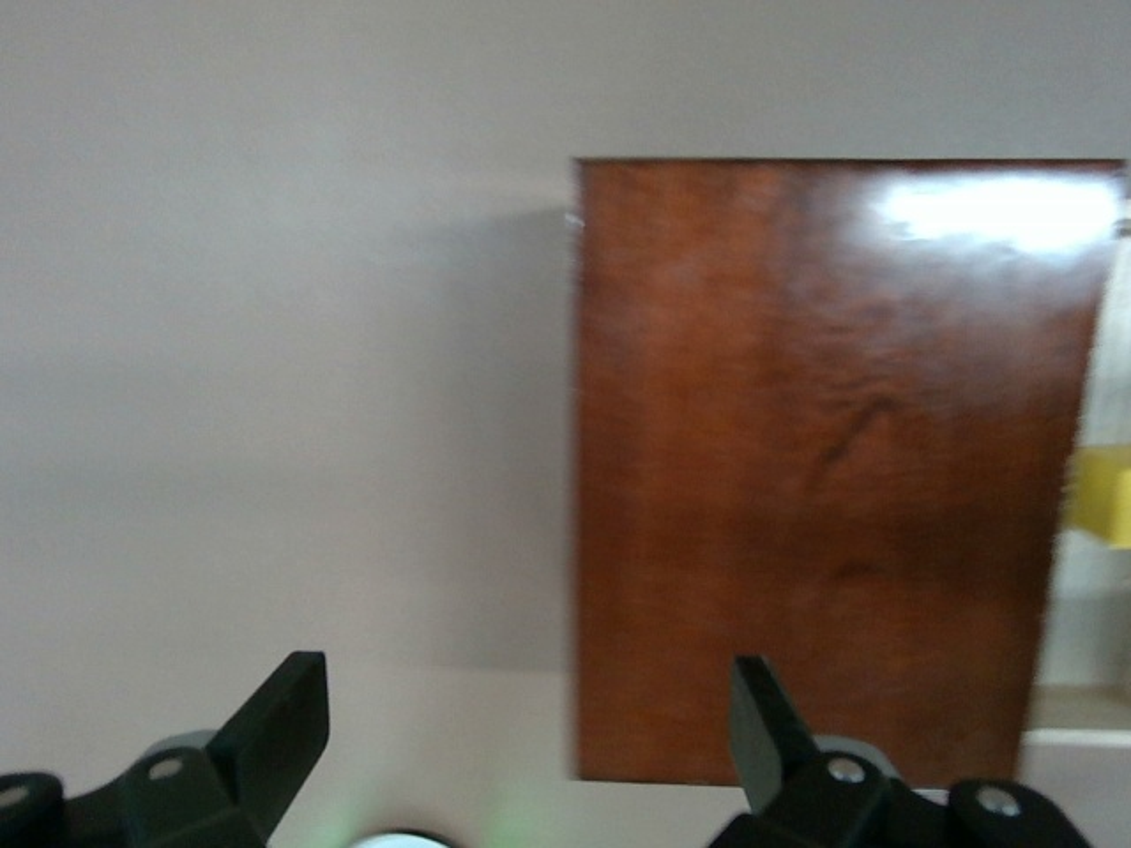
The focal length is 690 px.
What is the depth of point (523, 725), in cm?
63.6
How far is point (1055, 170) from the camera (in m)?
0.320
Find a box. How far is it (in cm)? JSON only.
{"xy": [1105, 495], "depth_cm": 41.0}
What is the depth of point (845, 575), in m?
0.362
